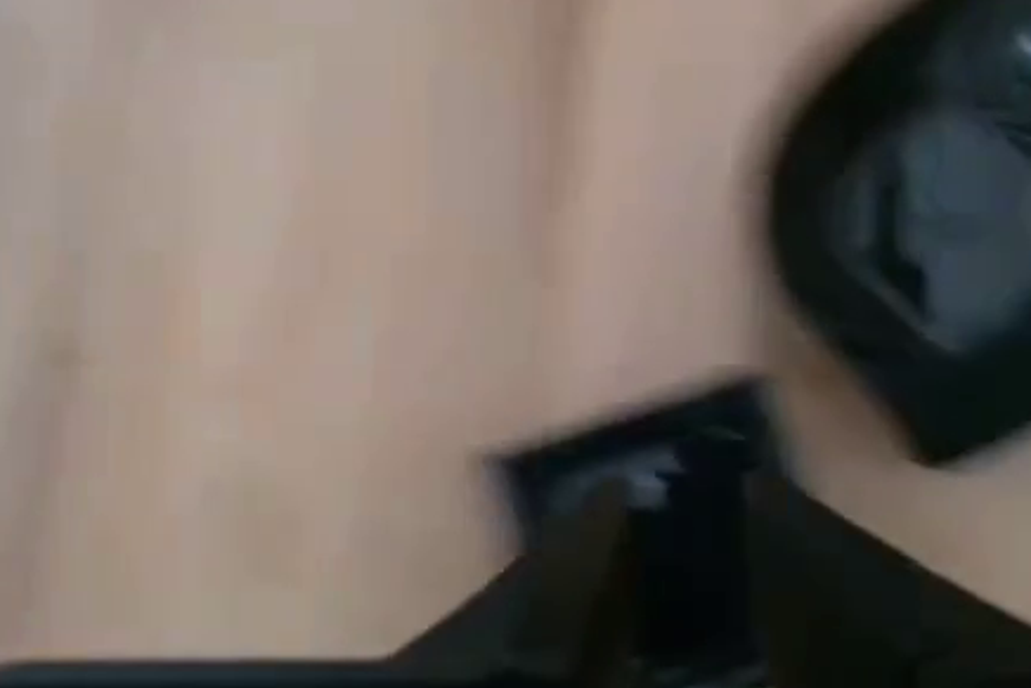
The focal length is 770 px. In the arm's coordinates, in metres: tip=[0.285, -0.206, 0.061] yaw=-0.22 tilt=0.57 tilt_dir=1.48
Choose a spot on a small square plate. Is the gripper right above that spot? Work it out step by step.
Small square plate: pixel (653, 459)
Going straight down, the gripper lands at: (693, 526)
Error right in the picture ≈ -0.008 m
Error up in the picture ≈ 0.015 m
Picture right, in the arm's axes = (cos(yaw), sin(yaw)) = (cos(-0.22), sin(-0.22)) = (0.976, -0.218)
Picture up, in the arm's axes = (-sin(yaw), cos(yaw)) = (0.218, 0.976)
Move = error right × picture right + error up × picture up = -0.008 × (0.976, -0.218) + 0.015 × (0.218, 0.976) = (-0.005, 0.016) m
Goal = tip + move = (0.285, -0.206) + (-0.005, 0.016) = (0.280, -0.190) m
Distance to move = √((-0.005)² + 0.016²) = 0.017 m
Lined up (within 0.02 m)? 0.017 < 0.02, so yes
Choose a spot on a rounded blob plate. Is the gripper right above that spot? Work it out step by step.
Rounded blob plate: pixel (996, 197)
Going straight down, the gripper lands at: (693, 526)
Error right in the picture ≈ 0.060 m
Error up in the picture ≈ 0.062 m
Picture right, in the arm's axes = (cos(yaw), sin(yaw)) = (cos(-0.22), sin(-0.22)) = (0.976, -0.218)
Picture up, in the arm's axes = (-sin(yaw), cos(yaw)) = (0.218, 0.976)
Move = error right × picture right + error up × picture up = 0.060 × (0.976, -0.218) + 0.062 × (0.218, 0.976) = (0.072, 0.047) m
Goal = tip + move = (0.285, -0.206) + (0.072, 0.047) = (0.357, -0.159) m
Distance to move = √(0.072² + 0.047²) = 0.086 m
Lined up (within 0.02 m)? 0.086 ≥ 0.02, so no
